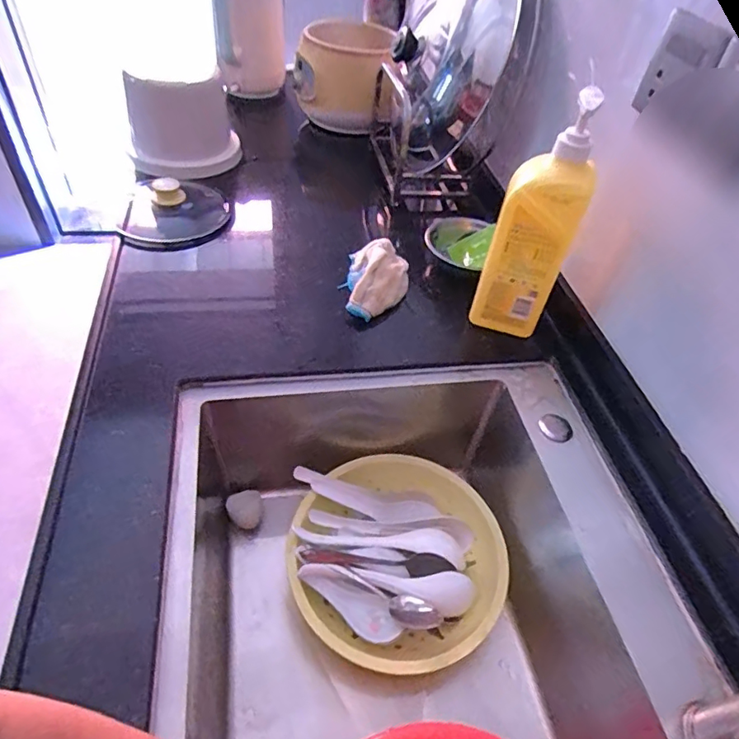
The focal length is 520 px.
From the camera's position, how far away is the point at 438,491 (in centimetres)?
70.6

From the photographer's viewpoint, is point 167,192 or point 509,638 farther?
point 167,192

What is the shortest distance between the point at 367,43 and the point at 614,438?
982 mm

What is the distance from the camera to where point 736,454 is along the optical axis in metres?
0.466

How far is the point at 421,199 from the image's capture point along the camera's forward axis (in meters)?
0.898

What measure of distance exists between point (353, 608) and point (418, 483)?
0.190 m

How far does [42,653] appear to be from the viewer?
0.392m

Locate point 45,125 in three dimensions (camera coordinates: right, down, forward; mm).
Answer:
(-1338, -1008, 2167)

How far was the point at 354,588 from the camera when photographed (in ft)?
1.910

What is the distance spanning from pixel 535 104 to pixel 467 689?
773 mm

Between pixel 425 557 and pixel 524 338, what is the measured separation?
30.0 cm

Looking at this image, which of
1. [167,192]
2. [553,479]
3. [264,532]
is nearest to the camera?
[553,479]

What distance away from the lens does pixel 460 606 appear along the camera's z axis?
0.592 metres

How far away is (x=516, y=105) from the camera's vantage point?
0.761 metres

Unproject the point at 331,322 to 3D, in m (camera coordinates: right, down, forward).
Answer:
(-0.047, -0.058, 0.640)

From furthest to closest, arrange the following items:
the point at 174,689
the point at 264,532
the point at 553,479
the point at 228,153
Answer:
the point at 228,153, the point at 264,532, the point at 553,479, the point at 174,689

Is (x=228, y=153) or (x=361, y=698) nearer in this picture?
(x=361, y=698)

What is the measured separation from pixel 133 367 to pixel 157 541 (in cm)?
21.9

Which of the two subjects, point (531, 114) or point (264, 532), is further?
point (531, 114)

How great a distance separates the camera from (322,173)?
1.130 metres

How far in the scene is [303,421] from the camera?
2.375ft

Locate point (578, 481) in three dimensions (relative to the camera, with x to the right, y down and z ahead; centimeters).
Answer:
(22.1, 11.8, 55.5)

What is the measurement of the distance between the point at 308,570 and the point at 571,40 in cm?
76.0
